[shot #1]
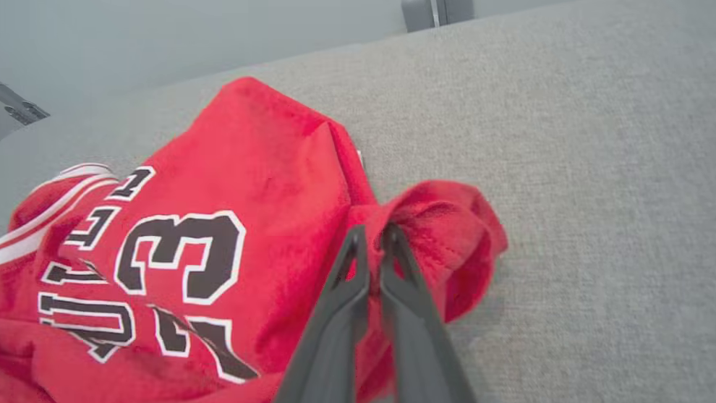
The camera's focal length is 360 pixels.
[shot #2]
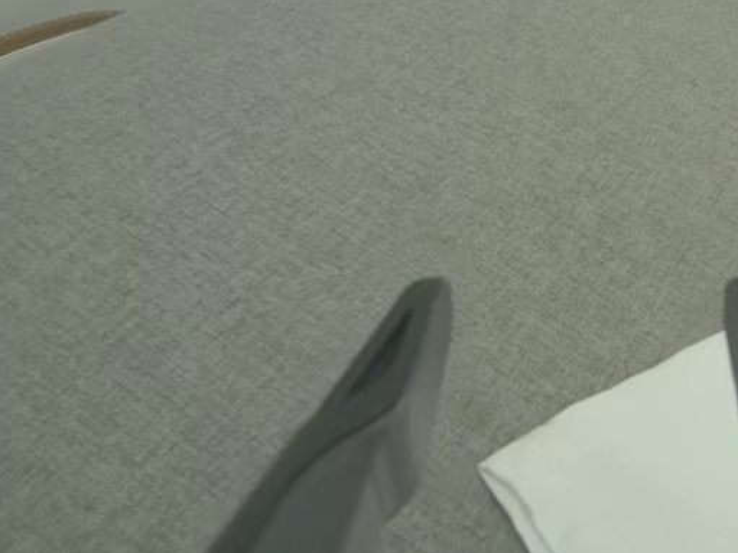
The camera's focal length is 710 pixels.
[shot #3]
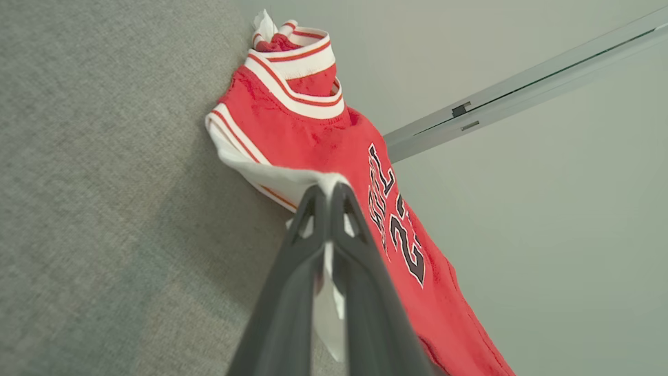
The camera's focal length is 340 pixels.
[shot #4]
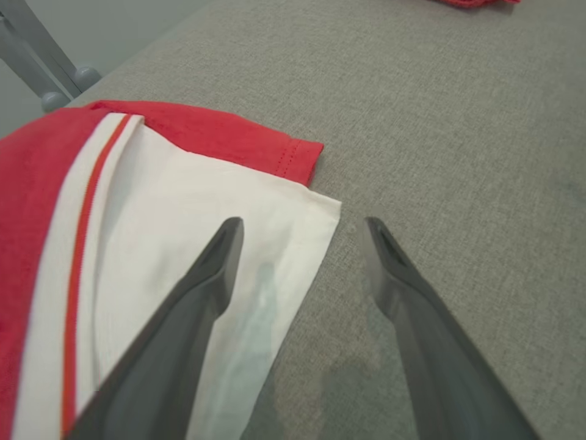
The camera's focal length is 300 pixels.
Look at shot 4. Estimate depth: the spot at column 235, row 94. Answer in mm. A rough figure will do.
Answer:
Maybe 214mm.
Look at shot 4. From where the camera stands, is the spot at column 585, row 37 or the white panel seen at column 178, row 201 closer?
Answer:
Looks like the white panel seen at column 178, row 201.
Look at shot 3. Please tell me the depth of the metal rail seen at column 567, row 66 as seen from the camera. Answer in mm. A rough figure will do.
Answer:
The metal rail seen at column 567, row 66 sits about 571mm away.
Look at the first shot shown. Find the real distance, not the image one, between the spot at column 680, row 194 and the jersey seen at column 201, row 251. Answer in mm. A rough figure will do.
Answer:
It comes to 231mm.
